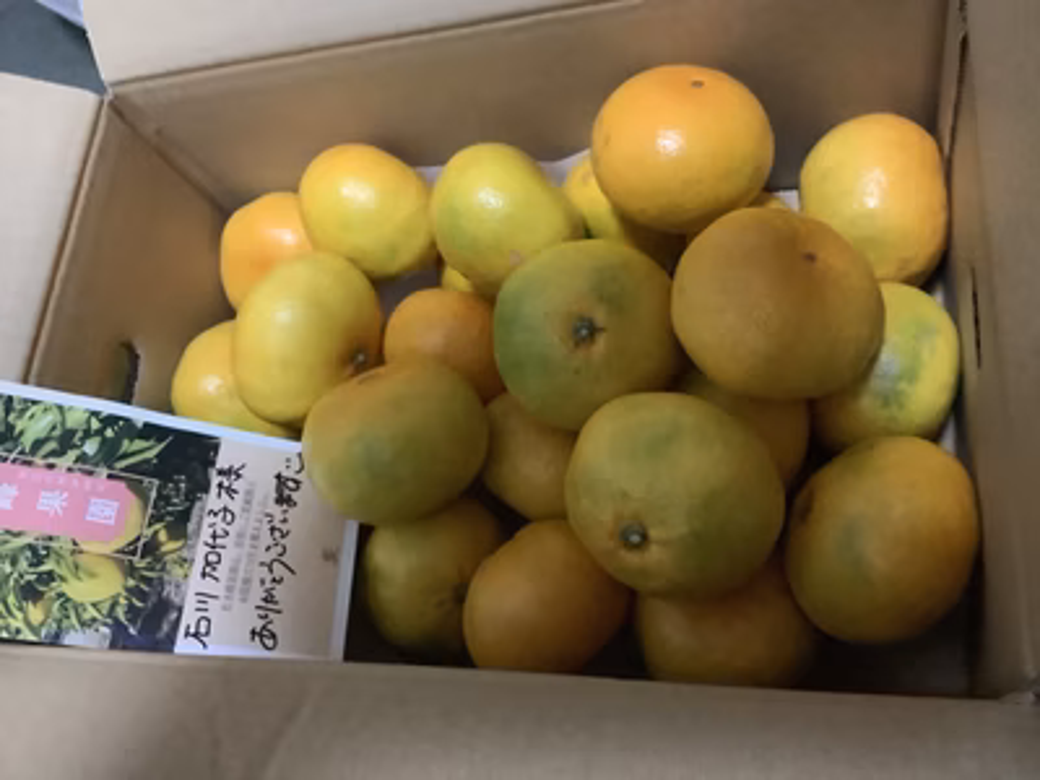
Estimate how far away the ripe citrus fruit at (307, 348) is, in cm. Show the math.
Edge pixels: (301, 255), (300, 424)
Real size: about 8.5 cm
Size in pixels = sqrt((301 - 300)^2 + (424 - 255)^2) = 169 px
Focal length: about 930 px
Depth = focal length * real size / size in pixels = 930 * 8.5 / 169 = 46.8 cm
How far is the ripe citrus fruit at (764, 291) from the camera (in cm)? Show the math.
Edge pixels: (670, 303), (883, 303)
Real size: about 7.9 cm
Size in pixels = 883 - 670 = 213 px
Depth = focal length * real size / size in pixels = 930 * 7.9 / 213 = 34.5 cm
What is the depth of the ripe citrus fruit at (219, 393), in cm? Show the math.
Edge pixels: (225, 321), (289, 438)
Real size: about 7.4 cm
Size in pixels = sqrt((289 - 225)^2 + (438 - 321)^2) = 133 px
Depth = focal length * real size / size in pixels = 930 * 7.4 / 133 = 51.7 cm
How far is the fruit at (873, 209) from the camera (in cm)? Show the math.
Edge pixels: (879, 112), (879, 280)
Real size: about 7.8 cm
Size in pixels = 280 - 112 = 168 px
Depth = focal length * real size / size in pixels = 930 * 7.8 / 168 = 43.2 cm
